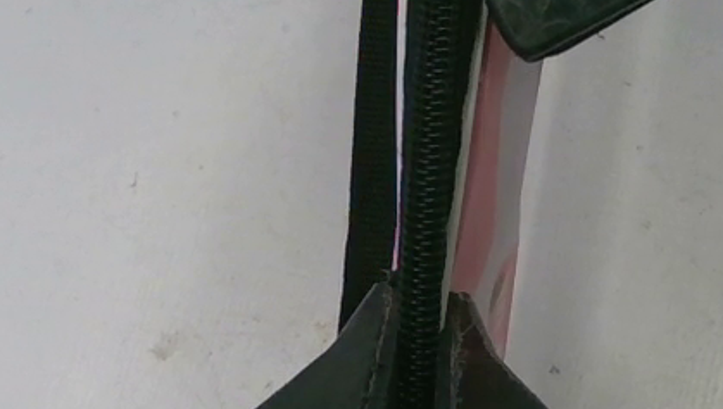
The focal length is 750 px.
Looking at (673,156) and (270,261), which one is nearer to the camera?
(673,156)

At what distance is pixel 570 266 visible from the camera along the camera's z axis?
0.401m

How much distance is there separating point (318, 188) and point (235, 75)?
3.62 inches

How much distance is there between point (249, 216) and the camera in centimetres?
45.3

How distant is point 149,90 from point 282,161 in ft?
0.333

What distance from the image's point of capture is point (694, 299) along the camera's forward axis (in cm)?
38.2

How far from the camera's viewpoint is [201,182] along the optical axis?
46.5 centimetres

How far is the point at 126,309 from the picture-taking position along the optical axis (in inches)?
18.11

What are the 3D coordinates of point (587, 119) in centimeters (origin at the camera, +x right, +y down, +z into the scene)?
(12.9, -4.8, 41.5)

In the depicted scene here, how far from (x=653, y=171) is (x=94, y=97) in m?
0.346

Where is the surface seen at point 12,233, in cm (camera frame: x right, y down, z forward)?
(-21.4, 1.8, 48.9)

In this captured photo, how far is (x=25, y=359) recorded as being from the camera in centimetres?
46.9

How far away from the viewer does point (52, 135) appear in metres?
0.497

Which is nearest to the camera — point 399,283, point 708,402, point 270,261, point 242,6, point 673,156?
point 399,283

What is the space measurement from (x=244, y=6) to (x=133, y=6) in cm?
7.5

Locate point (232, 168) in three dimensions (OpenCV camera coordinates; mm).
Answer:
(-76, -22, 462)

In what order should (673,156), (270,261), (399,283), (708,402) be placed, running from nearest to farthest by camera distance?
(399,283), (708,402), (673,156), (270,261)

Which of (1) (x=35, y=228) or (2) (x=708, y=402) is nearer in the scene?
(2) (x=708, y=402)

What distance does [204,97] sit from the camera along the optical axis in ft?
1.564

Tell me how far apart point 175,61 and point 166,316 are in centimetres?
15.9

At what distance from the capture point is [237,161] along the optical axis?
463 mm

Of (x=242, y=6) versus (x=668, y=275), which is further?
(x=242, y=6)

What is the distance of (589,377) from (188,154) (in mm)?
270
